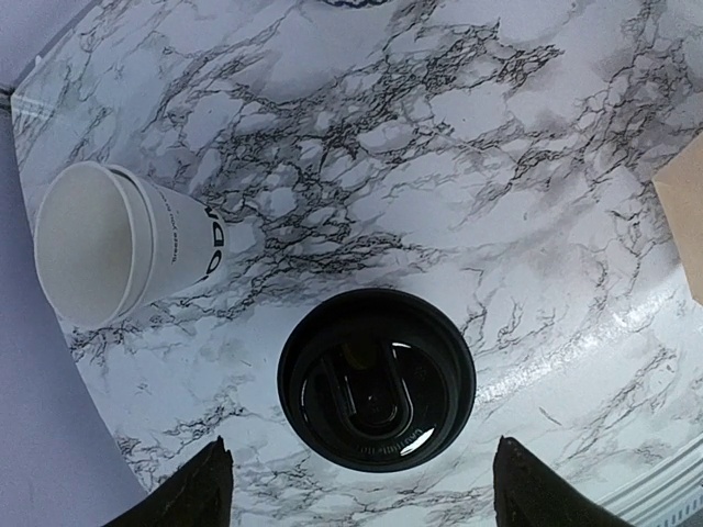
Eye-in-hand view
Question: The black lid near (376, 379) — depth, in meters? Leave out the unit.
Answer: 0.144

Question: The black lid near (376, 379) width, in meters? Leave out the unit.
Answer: 0.087

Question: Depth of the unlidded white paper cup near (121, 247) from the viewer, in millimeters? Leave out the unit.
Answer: 166

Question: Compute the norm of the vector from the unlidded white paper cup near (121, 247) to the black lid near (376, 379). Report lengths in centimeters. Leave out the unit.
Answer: 14.3

